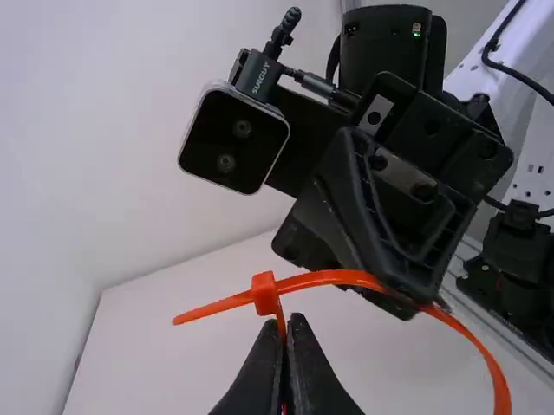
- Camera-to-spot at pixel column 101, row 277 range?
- 0.89 m.
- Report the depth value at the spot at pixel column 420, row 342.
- 0.51 m, roughly.
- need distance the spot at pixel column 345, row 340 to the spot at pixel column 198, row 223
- About 0.51 m, straight-line.
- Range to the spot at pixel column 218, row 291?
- Looks like 0.76 m.
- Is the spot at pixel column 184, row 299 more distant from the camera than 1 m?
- Nope.
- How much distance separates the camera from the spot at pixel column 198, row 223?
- The spot at pixel column 198, row 223 sits about 0.90 m away.
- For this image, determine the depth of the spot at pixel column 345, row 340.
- That's 0.55 m.
